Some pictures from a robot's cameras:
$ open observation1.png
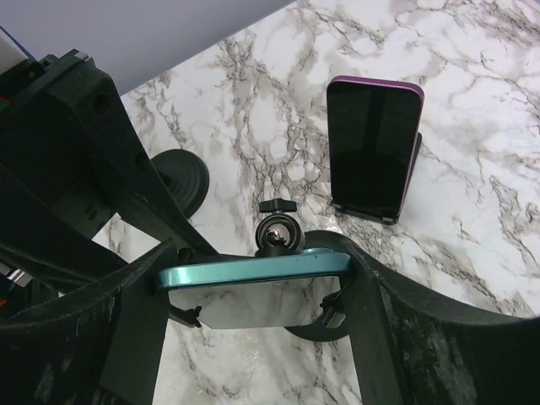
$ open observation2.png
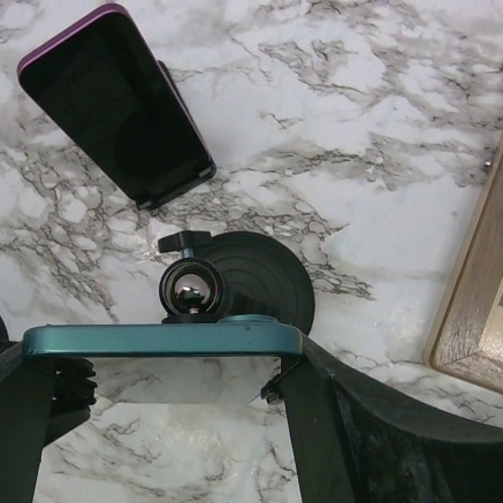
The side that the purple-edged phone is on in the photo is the left.
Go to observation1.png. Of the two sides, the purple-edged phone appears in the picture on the right.
